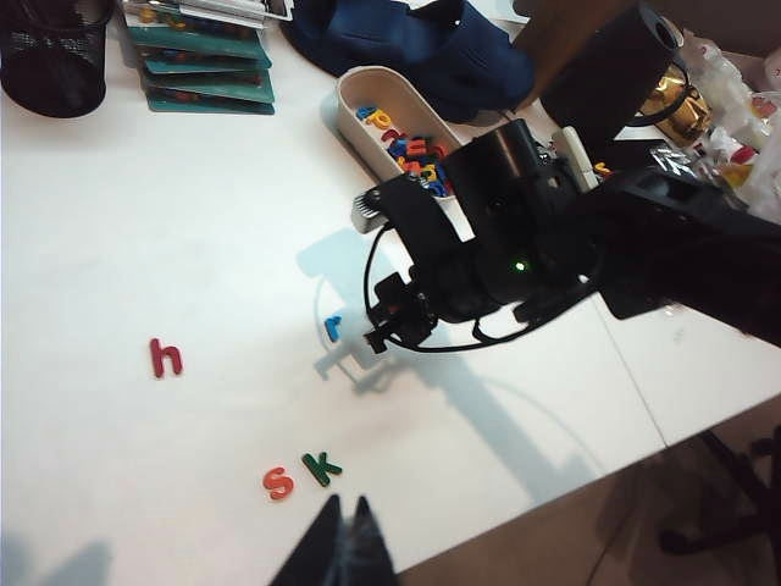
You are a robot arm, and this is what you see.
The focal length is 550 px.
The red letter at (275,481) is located 37 cm from the end effector's fingertips.
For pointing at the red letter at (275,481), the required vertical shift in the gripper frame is down.
